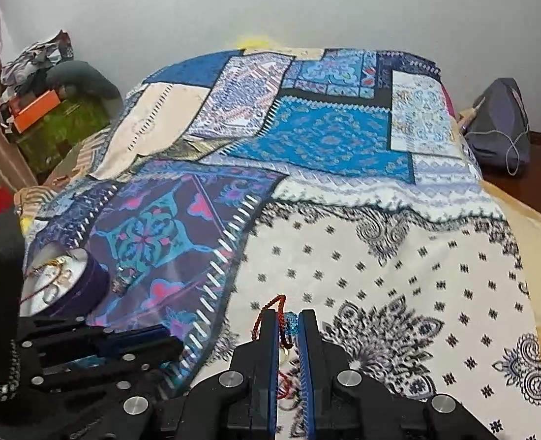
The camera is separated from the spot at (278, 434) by 14.0 cm.
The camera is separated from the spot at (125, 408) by 5.9 cm.
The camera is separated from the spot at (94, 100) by 150.7 cm.
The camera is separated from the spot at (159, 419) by 6.1 cm.
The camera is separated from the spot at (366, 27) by 109.9 cm.
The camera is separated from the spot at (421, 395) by 11.2 cm.
